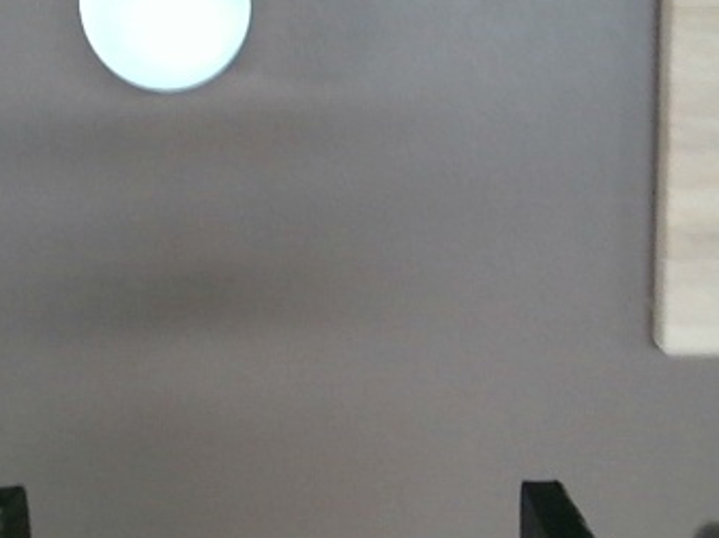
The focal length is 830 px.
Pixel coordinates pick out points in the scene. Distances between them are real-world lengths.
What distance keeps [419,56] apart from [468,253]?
0.366 ft

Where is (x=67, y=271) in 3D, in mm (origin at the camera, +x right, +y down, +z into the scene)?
(-166, 1, 467)

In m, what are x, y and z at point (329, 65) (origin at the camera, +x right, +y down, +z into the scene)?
(-0.016, -0.110, 0.440)

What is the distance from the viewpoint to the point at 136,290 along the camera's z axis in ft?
1.541

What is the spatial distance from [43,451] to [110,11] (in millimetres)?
263

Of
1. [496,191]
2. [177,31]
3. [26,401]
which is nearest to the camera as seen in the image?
[177,31]

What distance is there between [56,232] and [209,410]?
13.4 centimetres

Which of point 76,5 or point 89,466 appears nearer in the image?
point 76,5

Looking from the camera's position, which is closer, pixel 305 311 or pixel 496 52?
pixel 496 52

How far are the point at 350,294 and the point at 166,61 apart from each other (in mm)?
162

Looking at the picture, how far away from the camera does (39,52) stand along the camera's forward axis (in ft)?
1.440

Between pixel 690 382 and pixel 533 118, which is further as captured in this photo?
pixel 690 382

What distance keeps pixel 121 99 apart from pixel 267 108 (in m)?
0.081

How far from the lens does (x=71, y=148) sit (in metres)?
0.451

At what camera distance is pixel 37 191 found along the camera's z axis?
0.457 m

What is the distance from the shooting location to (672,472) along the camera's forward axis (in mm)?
493

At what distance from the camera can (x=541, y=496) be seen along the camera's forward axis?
145 millimetres

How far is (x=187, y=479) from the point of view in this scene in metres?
0.496

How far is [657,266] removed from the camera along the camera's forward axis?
1.509 ft

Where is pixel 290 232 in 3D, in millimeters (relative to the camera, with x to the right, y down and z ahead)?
(-38, -21, 462)

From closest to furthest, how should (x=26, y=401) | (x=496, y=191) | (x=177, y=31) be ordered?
1. (x=177, y=31)
2. (x=496, y=191)
3. (x=26, y=401)

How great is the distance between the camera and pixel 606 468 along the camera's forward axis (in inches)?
19.41

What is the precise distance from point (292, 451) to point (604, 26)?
0.964ft
